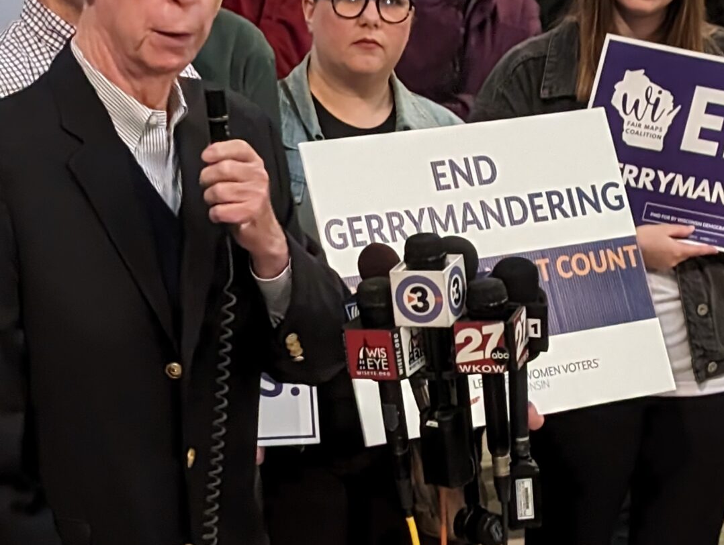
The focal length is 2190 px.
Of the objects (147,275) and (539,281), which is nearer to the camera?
(147,275)

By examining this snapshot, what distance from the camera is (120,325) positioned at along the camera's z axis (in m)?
2.99

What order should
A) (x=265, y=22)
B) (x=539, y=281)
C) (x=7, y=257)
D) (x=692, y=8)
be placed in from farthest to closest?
1. (x=265, y=22)
2. (x=692, y=8)
3. (x=539, y=281)
4. (x=7, y=257)

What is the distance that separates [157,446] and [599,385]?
1.26 meters

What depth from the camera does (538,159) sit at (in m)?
4.07

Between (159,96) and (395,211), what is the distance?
2.97ft

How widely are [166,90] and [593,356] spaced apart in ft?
4.19

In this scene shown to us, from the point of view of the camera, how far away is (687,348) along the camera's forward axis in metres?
4.32

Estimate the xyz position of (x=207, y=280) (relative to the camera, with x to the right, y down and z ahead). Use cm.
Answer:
(-21, 1, 303)

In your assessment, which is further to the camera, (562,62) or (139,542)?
(562,62)

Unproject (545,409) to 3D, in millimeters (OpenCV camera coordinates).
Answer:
(334, 249, 4036)

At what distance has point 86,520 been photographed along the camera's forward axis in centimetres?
301

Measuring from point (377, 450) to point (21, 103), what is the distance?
55.1 inches

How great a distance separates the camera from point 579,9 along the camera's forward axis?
173 inches

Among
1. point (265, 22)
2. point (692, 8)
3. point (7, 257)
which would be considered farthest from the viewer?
point (265, 22)

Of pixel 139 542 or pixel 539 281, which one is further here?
pixel 539 281

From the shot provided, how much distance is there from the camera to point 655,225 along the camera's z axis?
429 centimetres

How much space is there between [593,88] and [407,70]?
68.3 inches

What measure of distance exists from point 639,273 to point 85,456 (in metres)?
1.48

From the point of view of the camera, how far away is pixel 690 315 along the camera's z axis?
14.1 feet

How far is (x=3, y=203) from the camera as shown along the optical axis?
2961 millimetres

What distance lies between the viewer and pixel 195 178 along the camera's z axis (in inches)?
118

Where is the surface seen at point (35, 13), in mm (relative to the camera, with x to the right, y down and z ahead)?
(-591, -468, 3935)
